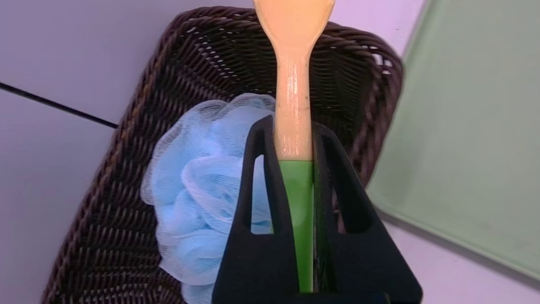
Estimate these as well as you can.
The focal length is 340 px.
measured depth of the spot at pixel 145,132 (metres): 0.285
camera depth of the spot at pixel 45,229 (metres): 0.260
depth to the spot at pixel 292,161 (metres): 0.118
closer to camera (the spot at pixel 189,124 vs the spot at pixel 149,145): spot at pixel 189,124
